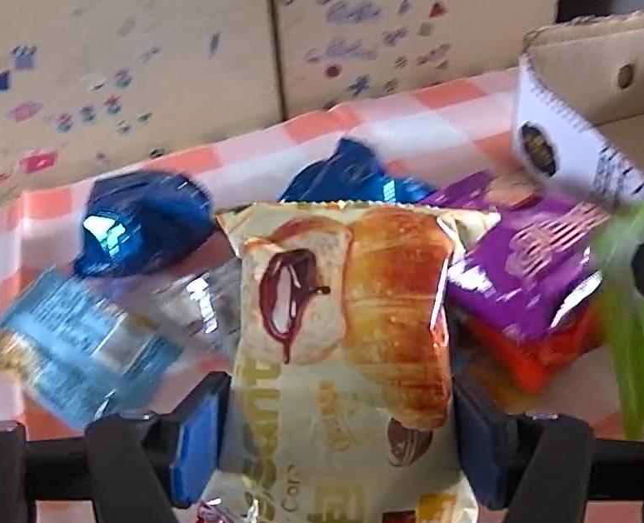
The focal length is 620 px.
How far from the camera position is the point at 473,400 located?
122 mm

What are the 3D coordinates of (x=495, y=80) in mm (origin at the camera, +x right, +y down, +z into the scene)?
(146, -153, 497)

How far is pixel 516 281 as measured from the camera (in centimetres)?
23.7

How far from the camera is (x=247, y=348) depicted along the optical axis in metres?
0.14

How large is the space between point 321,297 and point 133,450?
6.2cm

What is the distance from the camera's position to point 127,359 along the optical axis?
284 millimetres

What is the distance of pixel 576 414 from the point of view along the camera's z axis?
25.4 centimetres

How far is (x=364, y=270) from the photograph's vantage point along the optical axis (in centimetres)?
14.3

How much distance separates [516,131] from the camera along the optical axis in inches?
15.07

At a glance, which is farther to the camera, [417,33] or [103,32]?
[417,33]

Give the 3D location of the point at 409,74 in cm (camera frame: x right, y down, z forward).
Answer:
(7.2, -15.5, 49.8)

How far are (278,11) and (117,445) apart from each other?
38.9 centimetres

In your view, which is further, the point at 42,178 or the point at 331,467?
the point at 42,178

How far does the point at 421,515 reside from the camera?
0.12 metres

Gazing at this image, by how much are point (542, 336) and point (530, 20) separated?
14.93 inches

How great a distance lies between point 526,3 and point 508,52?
48mm
